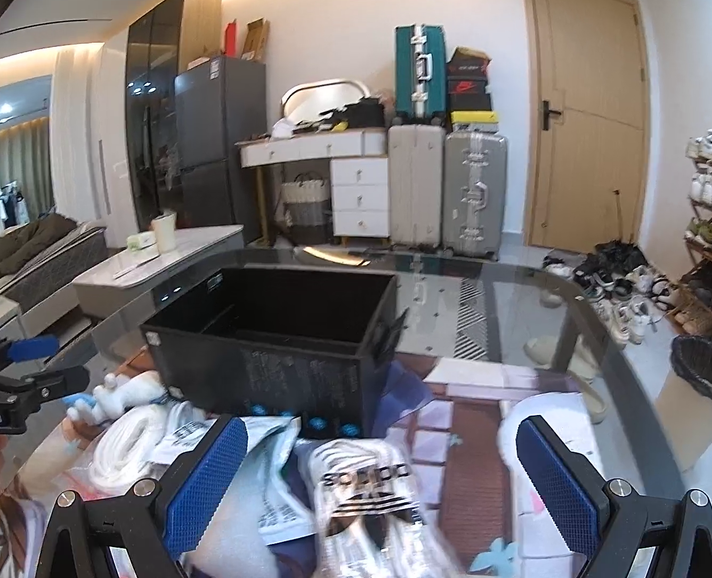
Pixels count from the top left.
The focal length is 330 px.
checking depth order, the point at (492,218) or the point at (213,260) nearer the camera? The point at (213,260)
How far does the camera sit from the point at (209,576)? Roughly 106 mm
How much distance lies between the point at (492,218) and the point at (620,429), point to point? Roughly 1612 mm
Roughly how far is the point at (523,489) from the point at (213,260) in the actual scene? Roughly 647 mm
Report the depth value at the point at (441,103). Roughly 1542 mm
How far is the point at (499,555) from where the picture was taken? Roughly 112 mm
